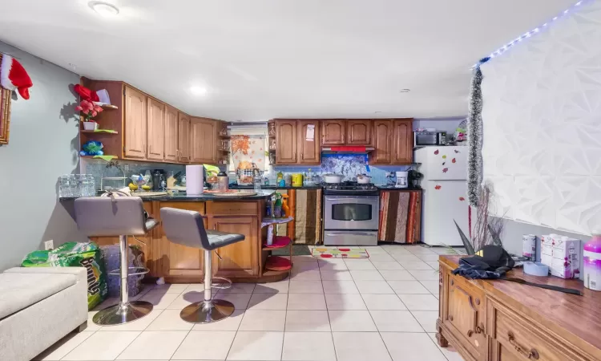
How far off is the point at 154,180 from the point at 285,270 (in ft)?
8.02

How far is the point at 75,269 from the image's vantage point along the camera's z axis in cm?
206

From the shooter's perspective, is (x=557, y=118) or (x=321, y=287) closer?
(x=557, y=118)

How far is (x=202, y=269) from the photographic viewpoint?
2822 millimetres

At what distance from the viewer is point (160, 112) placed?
3770 millimetres

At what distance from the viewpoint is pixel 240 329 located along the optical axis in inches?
81.0

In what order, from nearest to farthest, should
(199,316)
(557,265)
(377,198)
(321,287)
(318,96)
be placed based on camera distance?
1. (557,265)
2. (199,316)
3. (321,287)
4. (318,96)
5. (377,198)

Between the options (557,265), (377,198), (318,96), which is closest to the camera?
(557,265)

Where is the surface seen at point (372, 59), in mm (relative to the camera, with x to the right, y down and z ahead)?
(628, -1056, 2461)

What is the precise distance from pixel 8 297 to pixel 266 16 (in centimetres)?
221

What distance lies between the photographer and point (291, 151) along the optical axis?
4.93 meters

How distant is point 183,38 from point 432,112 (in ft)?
12.5

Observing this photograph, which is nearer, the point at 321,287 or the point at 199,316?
the point at 199,316

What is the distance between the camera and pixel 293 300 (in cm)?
253

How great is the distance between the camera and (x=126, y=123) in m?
3.07

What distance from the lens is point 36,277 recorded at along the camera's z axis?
189 cm

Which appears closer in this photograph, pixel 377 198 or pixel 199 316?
pixel 199 316

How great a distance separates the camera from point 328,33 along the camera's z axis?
200 centimetres

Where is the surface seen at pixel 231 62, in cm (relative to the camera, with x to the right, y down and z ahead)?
(-63, -106, 255)

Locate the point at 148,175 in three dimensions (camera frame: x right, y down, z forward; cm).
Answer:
(-202, -7, 374)

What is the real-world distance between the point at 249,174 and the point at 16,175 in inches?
125

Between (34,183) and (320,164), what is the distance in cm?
382

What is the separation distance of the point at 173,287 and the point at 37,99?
6.70 feet
